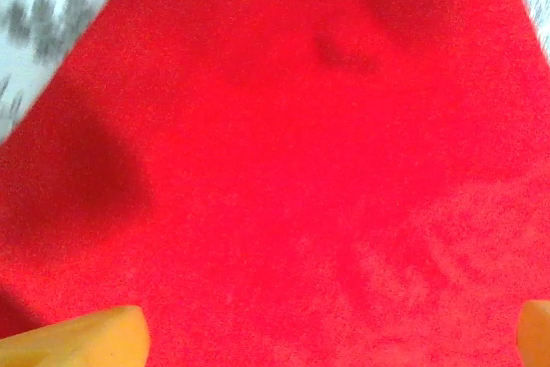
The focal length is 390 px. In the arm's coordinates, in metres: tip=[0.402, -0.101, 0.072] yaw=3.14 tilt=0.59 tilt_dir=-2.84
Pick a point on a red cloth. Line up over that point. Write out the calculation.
Red cloth: at (302, 149)
Where the gripper would land: (246, 238)
Offset right in the image ≈ 0.024 m
Offset up in the image ≈ 0.030 m
Image right, in the arm's axes = (cos(yaw), sin(yaw)) = (cos(3.14), sin(3.14)) = (-1.000, 0.002)
Image up, in the arm's axes = (-sin(yaw), cos(yaw)) = (-0.002, -1.000)
Move = offset right · image right + offset up · image up = 0.024 · (-1.000, 0.002) + 0.030 · (-0.002, -1.000) = (-0.024, -0.030) m
Target = tip + move = (0.402, -0.101) + (-0.024, -0.030) = (0.378, -0.131) m
Distance to move = √((-0.024)² + (-0.030)²) = 0.038 m
Lined up to begin with (within 0.02 m)? 0.038 ≥ 0.02, so no
